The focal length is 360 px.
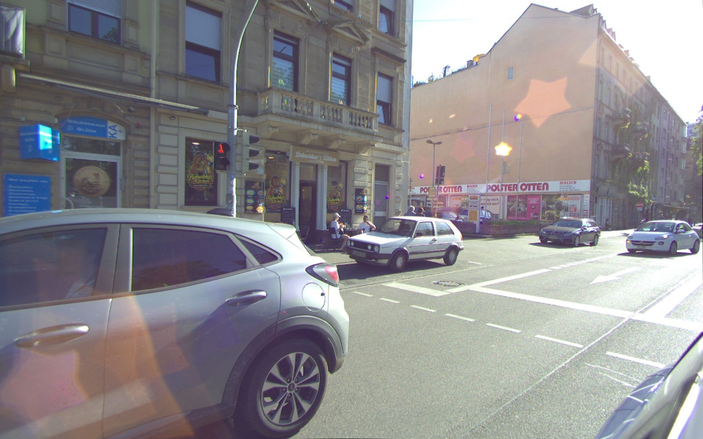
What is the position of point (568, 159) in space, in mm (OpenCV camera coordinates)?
(21246, -5120, 34829)

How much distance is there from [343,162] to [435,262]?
17.3ft

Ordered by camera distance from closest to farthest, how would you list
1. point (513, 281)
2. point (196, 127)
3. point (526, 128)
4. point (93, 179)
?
1. point (513, 281)
2. point (93, 179)
3. point (196, 127)
4. point (526, 128)

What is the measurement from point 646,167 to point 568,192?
22286mm

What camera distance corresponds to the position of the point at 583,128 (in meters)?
33.7

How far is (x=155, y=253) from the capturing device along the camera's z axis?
2308 mm

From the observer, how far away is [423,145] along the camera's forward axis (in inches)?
1982

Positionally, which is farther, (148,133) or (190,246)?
(148,133)

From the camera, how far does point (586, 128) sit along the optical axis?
33489mm

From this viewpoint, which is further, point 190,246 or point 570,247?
point 570,247

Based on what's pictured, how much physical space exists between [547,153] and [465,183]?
9.96 metres

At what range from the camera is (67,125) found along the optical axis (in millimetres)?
8536

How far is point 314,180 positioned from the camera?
1324 centimetres

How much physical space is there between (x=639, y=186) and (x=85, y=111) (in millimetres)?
53309

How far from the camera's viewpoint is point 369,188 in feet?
48.4

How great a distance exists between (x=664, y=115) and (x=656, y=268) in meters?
56.2

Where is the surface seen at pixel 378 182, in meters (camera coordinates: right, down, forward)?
(1.32, -1.35, 15.27)

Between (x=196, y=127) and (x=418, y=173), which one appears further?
(x=418, y=173)

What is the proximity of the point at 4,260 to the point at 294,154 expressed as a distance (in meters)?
10.5

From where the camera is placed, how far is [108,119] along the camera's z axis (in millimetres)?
9073

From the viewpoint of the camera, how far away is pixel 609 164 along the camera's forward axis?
1426 inches

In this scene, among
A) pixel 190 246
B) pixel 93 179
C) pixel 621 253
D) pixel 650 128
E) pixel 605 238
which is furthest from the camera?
pixel 650 128

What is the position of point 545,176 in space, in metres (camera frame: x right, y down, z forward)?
(19.97, -3.77, 36.62)
